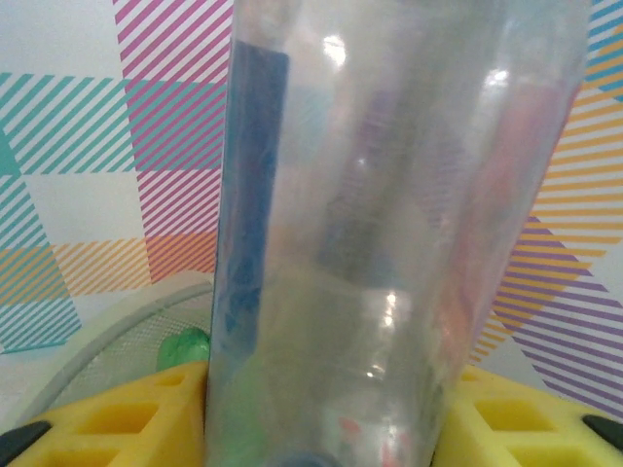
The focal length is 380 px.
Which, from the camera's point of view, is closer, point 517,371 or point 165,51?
point 165,51

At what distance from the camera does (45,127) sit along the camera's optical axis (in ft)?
0.961

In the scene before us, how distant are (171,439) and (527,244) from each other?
0.302 m

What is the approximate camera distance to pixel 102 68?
0.903ft

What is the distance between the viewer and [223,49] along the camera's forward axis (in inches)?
11.49

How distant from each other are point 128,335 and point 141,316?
12mm

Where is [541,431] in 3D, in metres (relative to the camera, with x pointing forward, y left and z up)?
(0.060, -0.037, -0.031)

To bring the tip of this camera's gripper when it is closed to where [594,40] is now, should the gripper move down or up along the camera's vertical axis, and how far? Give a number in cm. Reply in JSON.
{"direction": "up", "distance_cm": 15.7}

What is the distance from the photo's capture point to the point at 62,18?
0.247m

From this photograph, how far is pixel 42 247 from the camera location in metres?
0.374

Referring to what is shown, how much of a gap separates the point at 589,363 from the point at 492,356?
8.4 centimetres

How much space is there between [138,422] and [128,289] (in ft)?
1.404

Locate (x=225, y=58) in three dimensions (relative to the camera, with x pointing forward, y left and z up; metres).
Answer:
(0.297, 0.064, 0.138)

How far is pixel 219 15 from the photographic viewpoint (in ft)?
0.900

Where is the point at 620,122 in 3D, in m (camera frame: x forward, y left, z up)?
(0.228, -0.189, 0.068)

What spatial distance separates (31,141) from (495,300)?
1.309 feet

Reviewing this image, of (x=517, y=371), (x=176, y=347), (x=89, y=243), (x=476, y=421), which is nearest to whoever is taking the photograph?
(x=476, y=421)

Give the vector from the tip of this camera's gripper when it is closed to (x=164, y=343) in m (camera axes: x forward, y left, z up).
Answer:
(0.141, 0.089, -0.032)

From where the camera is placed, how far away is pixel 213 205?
0.404 m

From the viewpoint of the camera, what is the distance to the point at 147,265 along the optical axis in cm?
43.7

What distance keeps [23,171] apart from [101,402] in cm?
32.3

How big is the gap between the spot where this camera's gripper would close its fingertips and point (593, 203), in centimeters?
24.6

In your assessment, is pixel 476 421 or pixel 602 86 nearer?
pixel 476 421

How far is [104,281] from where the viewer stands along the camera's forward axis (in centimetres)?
43.5

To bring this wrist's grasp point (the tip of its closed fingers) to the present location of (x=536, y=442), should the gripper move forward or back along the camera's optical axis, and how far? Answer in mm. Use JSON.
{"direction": "back", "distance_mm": 36}

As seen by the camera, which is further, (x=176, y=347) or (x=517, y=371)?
(x=517, y=371)

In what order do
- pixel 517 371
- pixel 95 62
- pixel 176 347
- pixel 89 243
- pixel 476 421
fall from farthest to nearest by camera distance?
pixel 89 243 > pixel 517 371 > pixel 95 62 > pixel 176 347 > pixel 476 421
